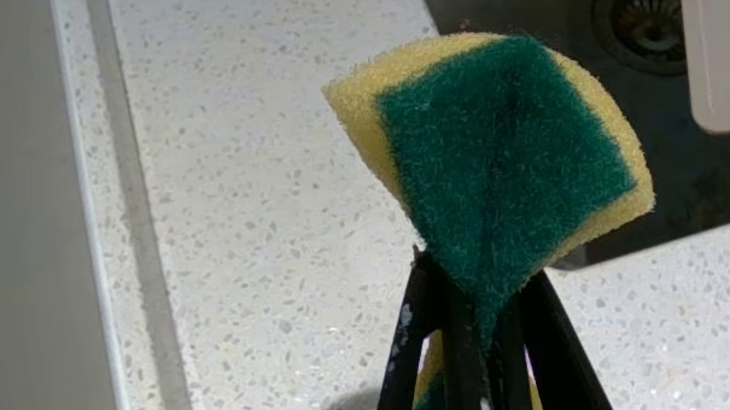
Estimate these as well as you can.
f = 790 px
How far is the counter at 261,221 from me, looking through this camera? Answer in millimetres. About 316 millimetres.
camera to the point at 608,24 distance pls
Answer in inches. About 26.4 inches.
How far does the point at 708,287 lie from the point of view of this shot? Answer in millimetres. About 289 millimetres.
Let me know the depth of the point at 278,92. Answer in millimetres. About 351 millimetres.
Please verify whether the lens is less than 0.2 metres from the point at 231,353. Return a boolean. False
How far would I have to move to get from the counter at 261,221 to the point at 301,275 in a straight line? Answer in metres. About 0.029 metres.
